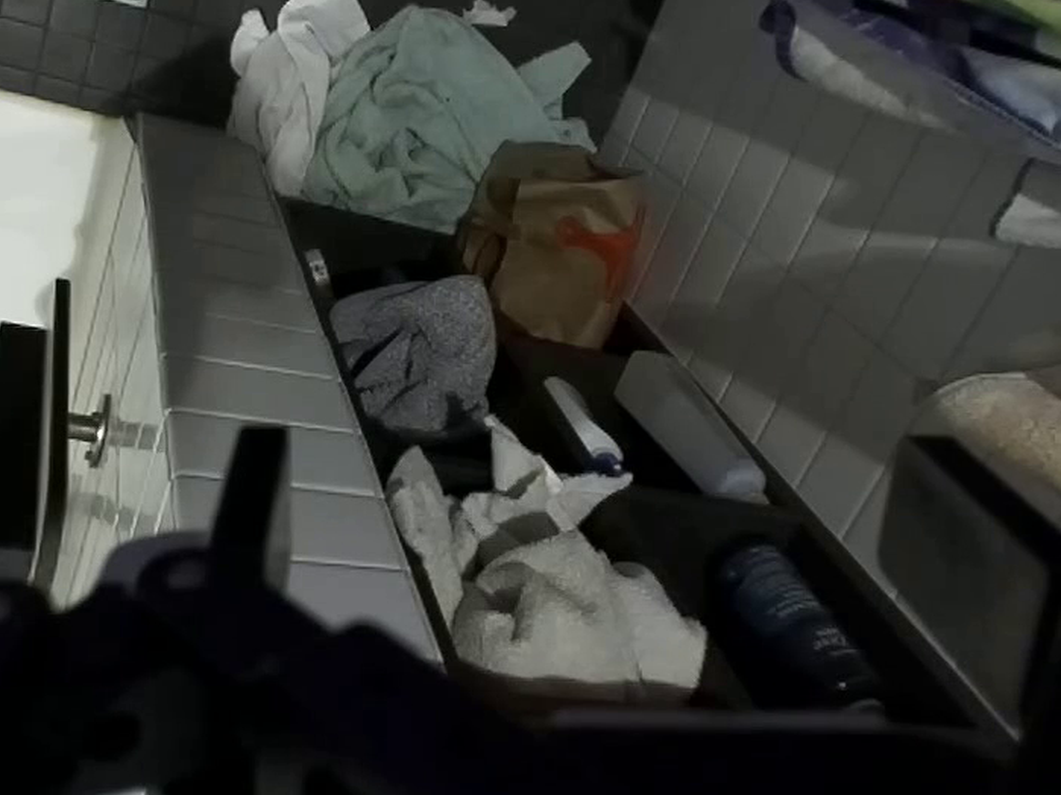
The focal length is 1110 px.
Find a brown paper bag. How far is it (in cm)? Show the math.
Location: (551, 223)
Edge pixels: (512, 322), (593, 160)
Apparent span = sqrt((593 - 512)^2 + (322 - 160)^2) = 181 px
Real span: about 20.8 cm
Distance from the camera = focal length * real span / apparent span = 1110 * 20.8 / 181 = 127.6 cm
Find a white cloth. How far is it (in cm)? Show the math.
Location: (283, 59)
Edge pixels: (229, 49), (327, 91)
Apparent span = sqrt((327 - 229)^2 + (91 - 49)^2) = 107 px
Real span: about 12.7 cm
Distance from the camera = focal length * real span / apparent span = 1110 * 12.7 / 107 = 131.7 cm
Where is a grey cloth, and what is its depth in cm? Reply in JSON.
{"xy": [418, 325], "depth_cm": 104.4}
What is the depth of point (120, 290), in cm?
103.6
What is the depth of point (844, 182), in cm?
106.3
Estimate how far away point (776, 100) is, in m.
1.182
